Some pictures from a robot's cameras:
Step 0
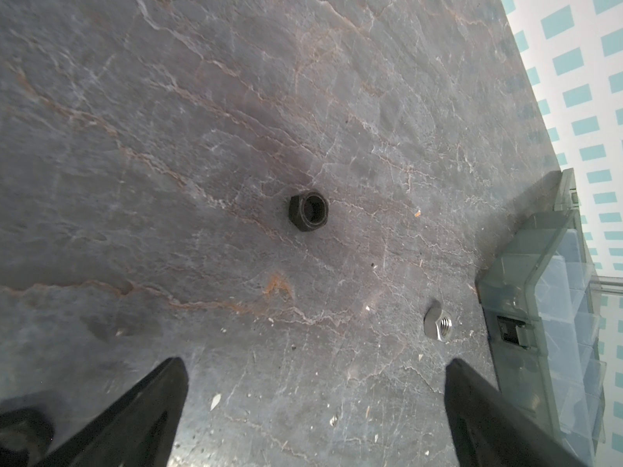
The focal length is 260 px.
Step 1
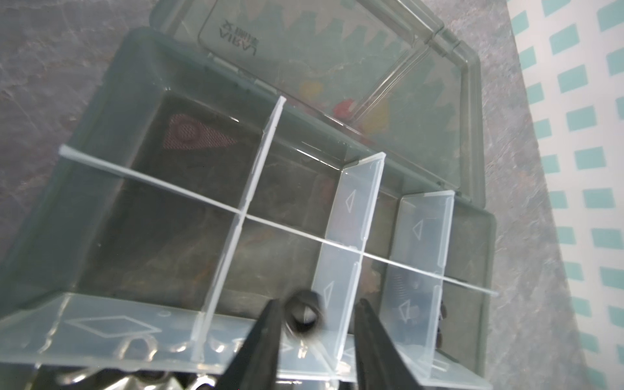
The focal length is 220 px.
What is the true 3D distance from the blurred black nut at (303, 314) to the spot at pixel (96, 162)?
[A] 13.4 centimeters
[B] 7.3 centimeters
[A] 13.4 centimeters
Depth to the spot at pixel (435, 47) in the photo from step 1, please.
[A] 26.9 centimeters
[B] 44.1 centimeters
[A] 26.9 centimeters
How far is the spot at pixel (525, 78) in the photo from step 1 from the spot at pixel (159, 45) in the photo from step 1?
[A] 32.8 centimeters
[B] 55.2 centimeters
[B] 55.2 centimeters
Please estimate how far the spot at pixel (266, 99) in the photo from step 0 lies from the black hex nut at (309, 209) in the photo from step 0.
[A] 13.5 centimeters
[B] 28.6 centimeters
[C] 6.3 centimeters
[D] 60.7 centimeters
[C] 6.3 centimeters
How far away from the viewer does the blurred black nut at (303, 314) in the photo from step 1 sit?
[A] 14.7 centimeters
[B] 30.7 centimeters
[A] 14.7 centimeters
